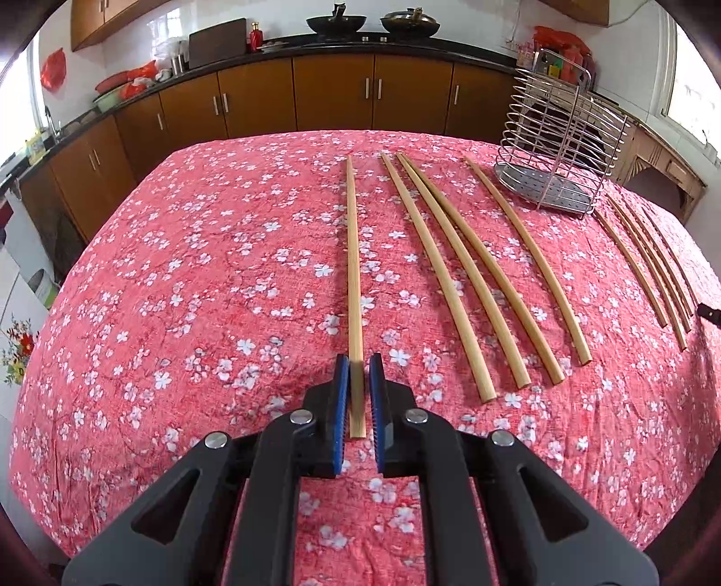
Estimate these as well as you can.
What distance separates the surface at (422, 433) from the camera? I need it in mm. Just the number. 65
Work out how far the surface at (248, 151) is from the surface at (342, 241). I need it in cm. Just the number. 22.3
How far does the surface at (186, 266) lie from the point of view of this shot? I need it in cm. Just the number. 17.3
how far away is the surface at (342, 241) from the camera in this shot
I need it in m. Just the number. 0.188
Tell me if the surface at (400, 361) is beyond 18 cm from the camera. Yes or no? No.
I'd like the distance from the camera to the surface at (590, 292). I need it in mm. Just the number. 166
